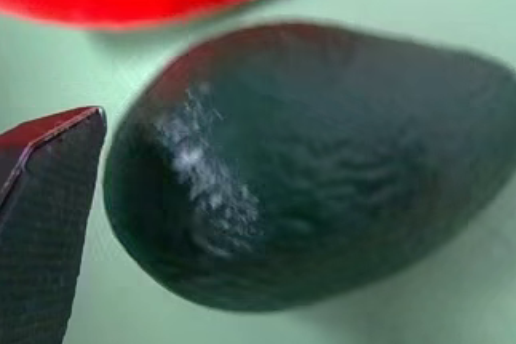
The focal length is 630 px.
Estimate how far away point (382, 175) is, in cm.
10.1
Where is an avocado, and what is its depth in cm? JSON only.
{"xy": [299, 160], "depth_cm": 9.6}
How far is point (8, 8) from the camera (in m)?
0.143
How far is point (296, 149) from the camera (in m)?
0.096
